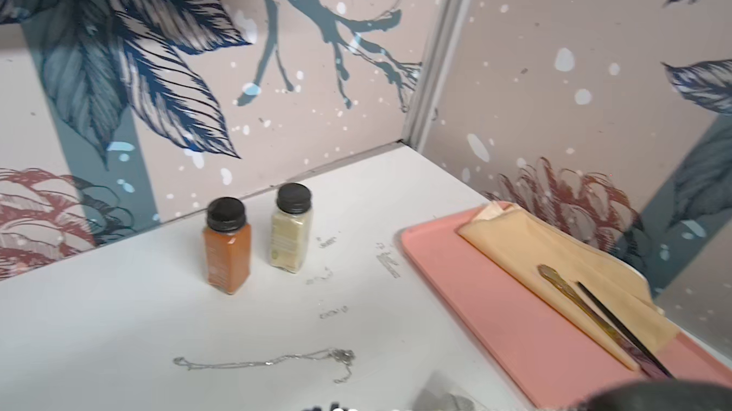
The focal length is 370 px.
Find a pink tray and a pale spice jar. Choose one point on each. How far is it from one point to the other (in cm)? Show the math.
Pink tray: pixel (510, 307), depth ~ 48.7 cm
Pale spice jar: pixel (291, 233), depth ~ 44.1 cm
Gap across the image ~ 30.3 cm
Depth gap = 48.7 - 44.1 = 4.6 cm
Total distance = sqrt(gap across the image**2 + depth gap**2) = sqrt(30.3**2 + 4.6**2) = 30.6 cm
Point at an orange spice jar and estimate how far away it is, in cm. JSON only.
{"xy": [229, 249], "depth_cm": 39.8}
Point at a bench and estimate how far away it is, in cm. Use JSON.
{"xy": [30, 407], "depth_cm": 32.7}
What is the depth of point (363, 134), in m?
0.759
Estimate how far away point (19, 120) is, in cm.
38.5
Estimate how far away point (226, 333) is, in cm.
40.6
